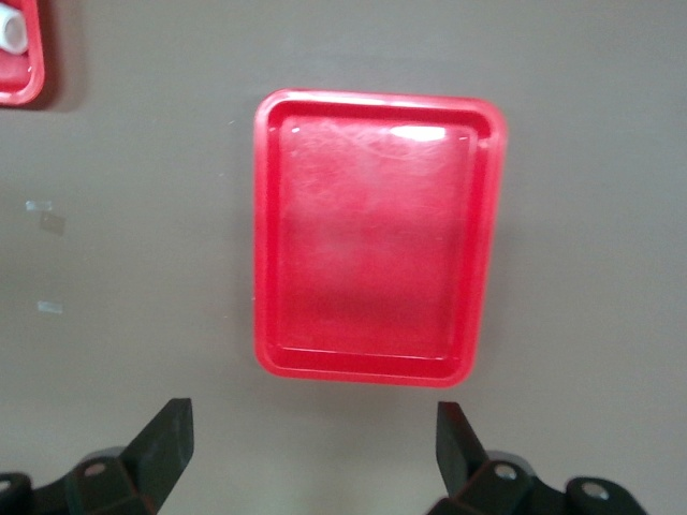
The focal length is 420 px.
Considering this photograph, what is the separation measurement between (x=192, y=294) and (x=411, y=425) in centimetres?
33.4

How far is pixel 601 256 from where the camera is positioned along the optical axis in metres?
0.49

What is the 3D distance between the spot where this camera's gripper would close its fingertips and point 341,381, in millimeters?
391

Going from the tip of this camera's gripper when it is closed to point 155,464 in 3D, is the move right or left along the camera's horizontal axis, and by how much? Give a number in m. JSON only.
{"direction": "left", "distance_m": 0.045}

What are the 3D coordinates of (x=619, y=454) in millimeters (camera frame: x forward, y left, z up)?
(550, -366, -261)

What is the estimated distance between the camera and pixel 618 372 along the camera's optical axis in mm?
523

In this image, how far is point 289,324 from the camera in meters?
0.53

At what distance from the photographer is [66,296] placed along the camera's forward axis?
53.0 cm

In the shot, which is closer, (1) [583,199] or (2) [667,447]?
(1) [583,199]

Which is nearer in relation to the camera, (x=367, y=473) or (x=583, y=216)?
(x=583, y=216)

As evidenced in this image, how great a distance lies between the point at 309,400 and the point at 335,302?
0.14 meters

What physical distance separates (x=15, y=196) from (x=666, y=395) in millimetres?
851

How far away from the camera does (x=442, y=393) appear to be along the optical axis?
0.54 m

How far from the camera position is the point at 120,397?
0.56m

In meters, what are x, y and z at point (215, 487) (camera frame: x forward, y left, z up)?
(0.591, 0.188, -0.328)

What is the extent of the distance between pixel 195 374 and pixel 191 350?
36mm

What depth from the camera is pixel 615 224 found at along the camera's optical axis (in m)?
0.48

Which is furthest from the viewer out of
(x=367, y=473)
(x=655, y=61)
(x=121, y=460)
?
(x=367, y=473)

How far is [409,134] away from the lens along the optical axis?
46.3 centimetres

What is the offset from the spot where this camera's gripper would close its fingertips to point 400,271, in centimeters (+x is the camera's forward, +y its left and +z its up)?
(33.8, -7.7, 4.4)

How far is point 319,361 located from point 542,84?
408 millimetres

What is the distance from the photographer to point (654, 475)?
55.6cm

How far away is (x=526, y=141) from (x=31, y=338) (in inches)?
26.30

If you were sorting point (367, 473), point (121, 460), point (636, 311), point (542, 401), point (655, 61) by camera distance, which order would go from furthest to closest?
point (367, 473), point (542, 401), point (636, 311), point (655, 61), point (121, 460)

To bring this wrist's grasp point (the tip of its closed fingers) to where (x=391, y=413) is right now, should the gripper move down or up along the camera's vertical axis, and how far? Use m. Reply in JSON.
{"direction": "down", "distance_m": 0.145}

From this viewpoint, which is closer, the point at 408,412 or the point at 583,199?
the point at 583,199

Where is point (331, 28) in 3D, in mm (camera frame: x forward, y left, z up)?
(442, 16, 247)
